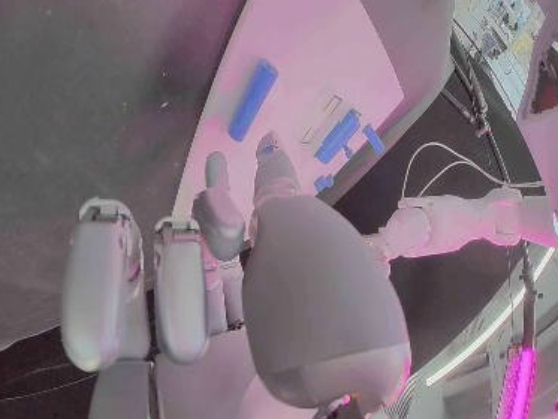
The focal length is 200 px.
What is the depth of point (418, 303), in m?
0.77
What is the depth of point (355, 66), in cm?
17.3
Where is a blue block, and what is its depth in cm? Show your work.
Pixel: (265, 75)
Opposite edges: (233, 139), (270, 64)
Apparent size = √((270 − 233)² + (139 − 64)²) = 84 px
Actual size ≈ 5.0 cm
Depth = focal length × actual size / apparent size = 200 × 5.0 / 84 = 11.9 cm
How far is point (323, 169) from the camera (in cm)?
35.2
